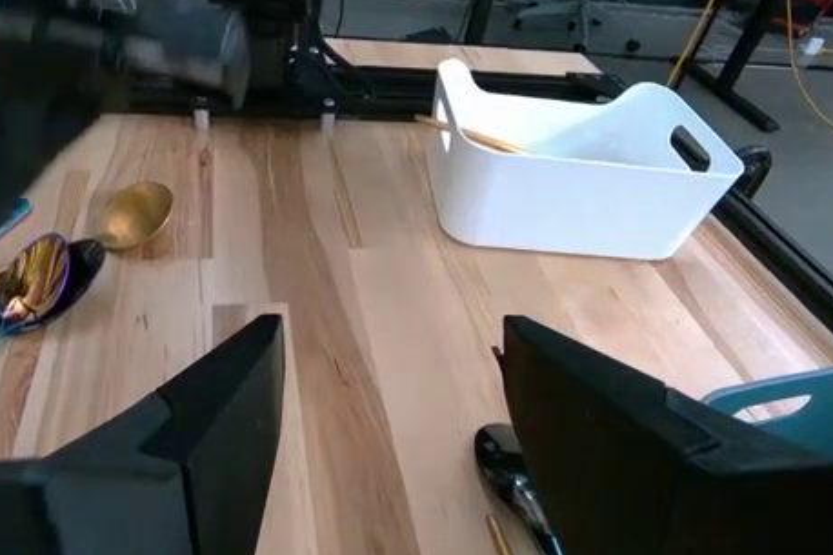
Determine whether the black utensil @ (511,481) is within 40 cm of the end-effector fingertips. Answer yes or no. Yes.
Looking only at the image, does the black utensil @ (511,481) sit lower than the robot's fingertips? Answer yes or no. Yes.
